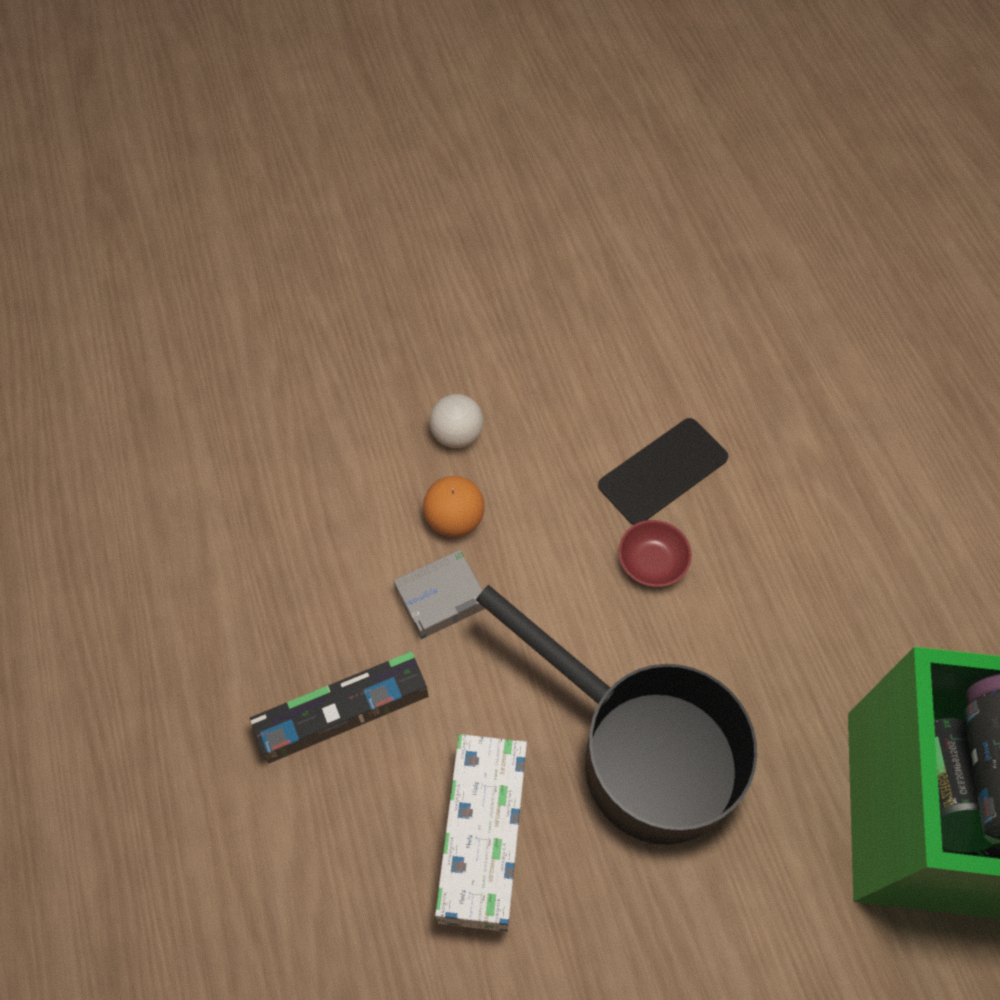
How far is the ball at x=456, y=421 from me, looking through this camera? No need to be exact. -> 1.3 m
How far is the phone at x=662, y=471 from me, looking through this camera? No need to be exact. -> 1.4 m
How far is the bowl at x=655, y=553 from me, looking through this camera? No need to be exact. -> 1.3 m
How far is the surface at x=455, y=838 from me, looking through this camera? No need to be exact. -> 1.1 m
